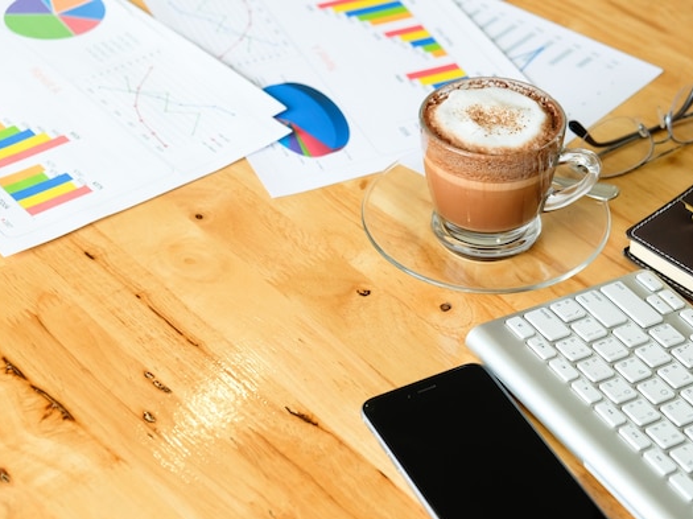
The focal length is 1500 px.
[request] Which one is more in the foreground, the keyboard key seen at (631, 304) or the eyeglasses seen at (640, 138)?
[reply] the keyboard key
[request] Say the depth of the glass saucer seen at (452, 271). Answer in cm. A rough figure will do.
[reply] about 85 centimeters
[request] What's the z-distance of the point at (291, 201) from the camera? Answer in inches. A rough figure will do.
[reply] about 35 inches
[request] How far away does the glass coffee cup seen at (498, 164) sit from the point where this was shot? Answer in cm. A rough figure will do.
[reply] about 80 centimeters
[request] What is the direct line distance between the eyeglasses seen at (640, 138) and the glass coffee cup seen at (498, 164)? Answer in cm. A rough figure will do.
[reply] about 17 centimeters
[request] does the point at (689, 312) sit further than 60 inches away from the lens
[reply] no
